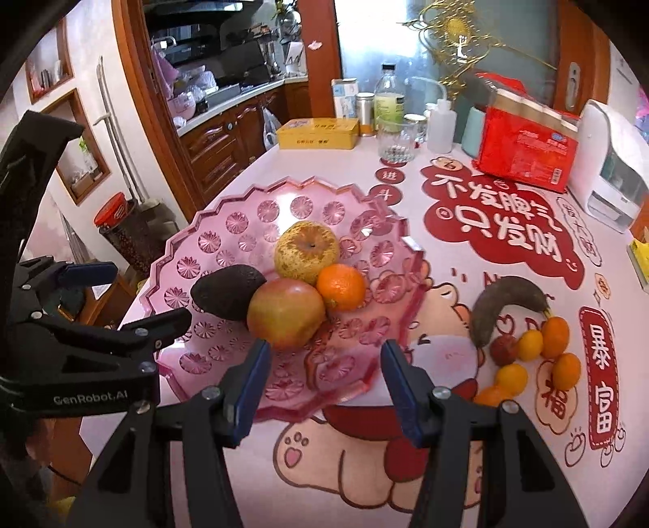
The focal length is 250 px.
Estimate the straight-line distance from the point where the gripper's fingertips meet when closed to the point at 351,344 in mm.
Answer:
73

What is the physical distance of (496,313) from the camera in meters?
0.21

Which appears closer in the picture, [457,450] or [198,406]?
[457,450]

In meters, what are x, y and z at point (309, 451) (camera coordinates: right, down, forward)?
(-0.014, 0.146, 0.175)

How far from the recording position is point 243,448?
177mm

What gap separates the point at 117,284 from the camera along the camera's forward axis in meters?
0.88

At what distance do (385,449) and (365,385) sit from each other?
87 millimetres

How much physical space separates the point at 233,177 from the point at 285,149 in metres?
1.06

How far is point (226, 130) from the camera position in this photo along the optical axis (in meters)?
1.22

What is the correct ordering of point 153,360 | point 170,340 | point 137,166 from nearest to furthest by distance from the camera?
point 153,360, point 170,340, point 137,166

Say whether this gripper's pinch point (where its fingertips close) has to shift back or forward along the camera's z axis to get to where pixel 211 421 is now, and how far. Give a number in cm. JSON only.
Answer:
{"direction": "back", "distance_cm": 6.8}

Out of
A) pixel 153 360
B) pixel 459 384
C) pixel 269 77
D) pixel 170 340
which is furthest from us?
pixel 269 77

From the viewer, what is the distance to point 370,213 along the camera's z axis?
260 mm

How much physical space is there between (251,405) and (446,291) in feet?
0.81

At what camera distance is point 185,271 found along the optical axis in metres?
0.25

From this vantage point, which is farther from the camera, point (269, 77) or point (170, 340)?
point (269, 77)

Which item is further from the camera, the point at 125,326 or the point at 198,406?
the point at 125,326

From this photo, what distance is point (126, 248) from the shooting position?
36.81 inches

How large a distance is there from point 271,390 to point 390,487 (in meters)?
0.13

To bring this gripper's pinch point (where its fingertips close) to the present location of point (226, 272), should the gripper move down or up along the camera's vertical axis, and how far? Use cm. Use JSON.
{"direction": "up", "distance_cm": 4.4}

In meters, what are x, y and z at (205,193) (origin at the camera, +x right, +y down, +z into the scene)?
(-0.680, -0.485, 1.229)

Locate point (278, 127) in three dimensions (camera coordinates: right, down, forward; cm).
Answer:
(-36.3, -116.3, 161.6)

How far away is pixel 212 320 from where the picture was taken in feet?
0.79

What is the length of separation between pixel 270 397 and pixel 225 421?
100mm

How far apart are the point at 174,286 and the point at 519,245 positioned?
47.1 centimetres

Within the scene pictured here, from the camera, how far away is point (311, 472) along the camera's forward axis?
0.534 ft

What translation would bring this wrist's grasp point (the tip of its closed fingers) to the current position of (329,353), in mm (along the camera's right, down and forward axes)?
(2, 25, 74)
